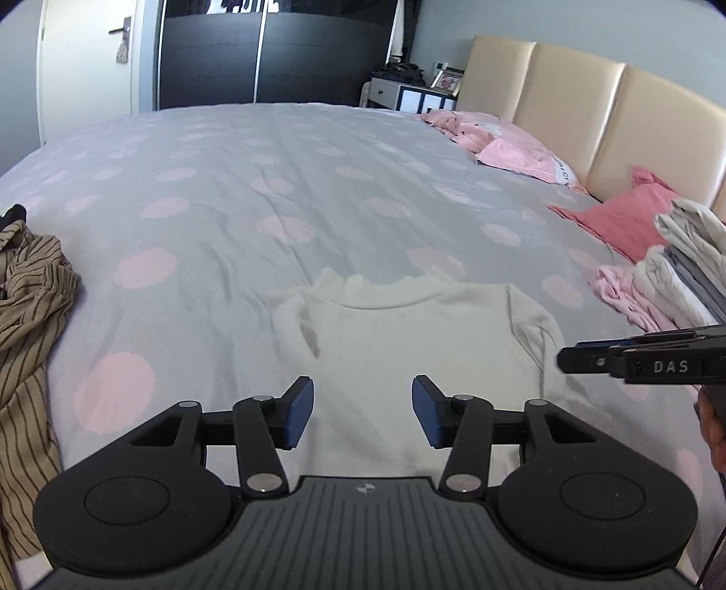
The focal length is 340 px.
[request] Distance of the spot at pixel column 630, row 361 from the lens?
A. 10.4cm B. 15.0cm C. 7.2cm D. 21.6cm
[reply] B.
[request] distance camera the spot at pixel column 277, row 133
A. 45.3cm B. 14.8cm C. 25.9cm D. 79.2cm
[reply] D.
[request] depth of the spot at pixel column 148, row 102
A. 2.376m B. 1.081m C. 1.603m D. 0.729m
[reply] C.
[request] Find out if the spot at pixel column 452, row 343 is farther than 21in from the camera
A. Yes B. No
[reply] B.
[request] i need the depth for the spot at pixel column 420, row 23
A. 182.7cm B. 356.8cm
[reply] A.
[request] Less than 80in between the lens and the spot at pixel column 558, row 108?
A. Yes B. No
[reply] A.
